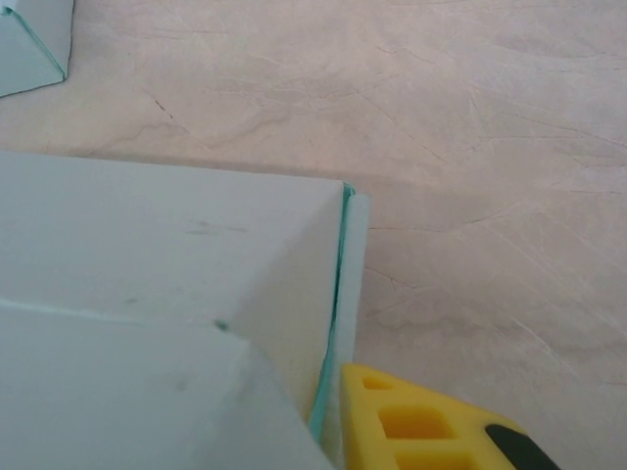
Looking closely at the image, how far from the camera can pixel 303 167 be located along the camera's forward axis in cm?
18.4

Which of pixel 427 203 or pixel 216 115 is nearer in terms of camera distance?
pixel 427 203

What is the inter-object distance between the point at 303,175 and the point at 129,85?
0.385ft

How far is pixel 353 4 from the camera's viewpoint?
23.1 cm

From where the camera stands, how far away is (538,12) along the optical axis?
0.21 m

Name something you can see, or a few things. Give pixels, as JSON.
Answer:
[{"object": "paper box", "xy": [141, 293]}]

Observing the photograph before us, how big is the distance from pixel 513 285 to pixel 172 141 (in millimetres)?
166

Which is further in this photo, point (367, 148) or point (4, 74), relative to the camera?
point (4, 74)

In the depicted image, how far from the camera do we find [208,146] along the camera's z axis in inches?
7.63

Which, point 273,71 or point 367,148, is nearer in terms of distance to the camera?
point 367,148

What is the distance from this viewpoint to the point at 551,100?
18.8 centimetres

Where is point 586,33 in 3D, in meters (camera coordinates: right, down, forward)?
(0.141, -0.104, 0.205)

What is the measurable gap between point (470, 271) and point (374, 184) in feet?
0.18

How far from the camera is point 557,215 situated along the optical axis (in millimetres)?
162

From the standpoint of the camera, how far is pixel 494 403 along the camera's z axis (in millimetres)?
134

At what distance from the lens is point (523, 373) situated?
0.451ft

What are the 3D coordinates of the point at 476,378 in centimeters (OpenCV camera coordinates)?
(5.6, 4.9, 13.8)

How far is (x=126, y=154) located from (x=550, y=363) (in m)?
0.20
